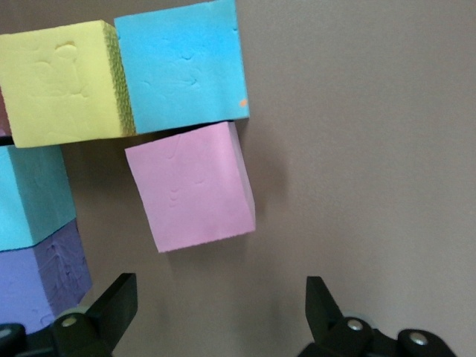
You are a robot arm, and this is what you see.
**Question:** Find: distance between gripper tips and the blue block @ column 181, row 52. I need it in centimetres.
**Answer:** 13.0 centimetres.

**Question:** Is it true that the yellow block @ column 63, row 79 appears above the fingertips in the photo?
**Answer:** Yes.

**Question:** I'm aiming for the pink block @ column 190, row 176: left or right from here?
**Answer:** Left.

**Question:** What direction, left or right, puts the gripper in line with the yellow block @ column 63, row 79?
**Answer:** Left.

